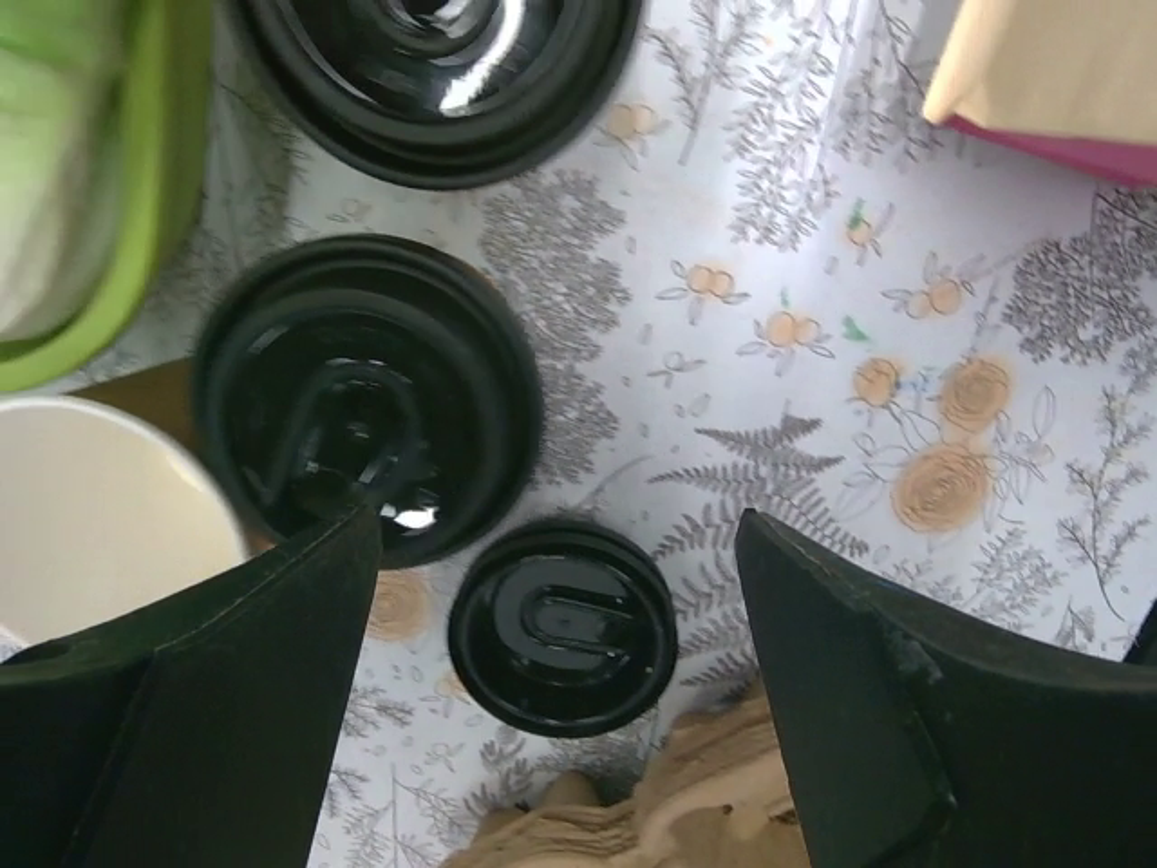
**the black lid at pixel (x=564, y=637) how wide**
That'd be about 88 millimeters.

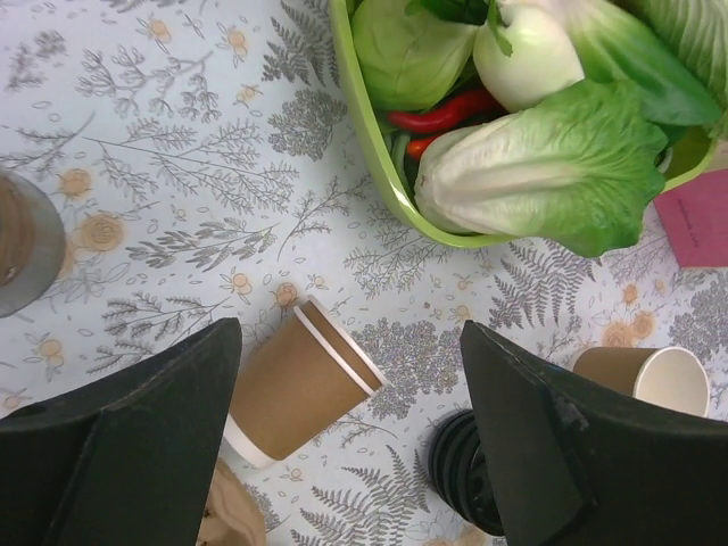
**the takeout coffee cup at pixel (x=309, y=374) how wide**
That'd be about 73 millimeters.

